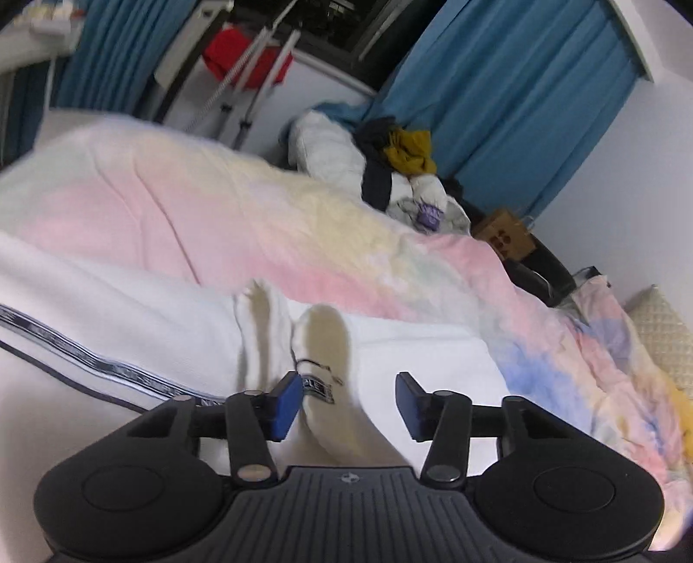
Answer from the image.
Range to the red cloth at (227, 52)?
I'd say 95.7 centimetres.
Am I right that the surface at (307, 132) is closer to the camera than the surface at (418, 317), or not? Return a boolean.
False
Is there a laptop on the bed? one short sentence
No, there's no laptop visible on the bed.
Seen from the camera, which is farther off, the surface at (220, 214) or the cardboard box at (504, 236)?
The cardboard box at (504, 236) lies farther out.
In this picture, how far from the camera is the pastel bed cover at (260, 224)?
Its depth is about 35.9 centimetres.
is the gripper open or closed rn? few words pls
Open, jaws apart
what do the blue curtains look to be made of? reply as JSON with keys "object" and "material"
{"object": "blue curtains", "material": "fabric"}
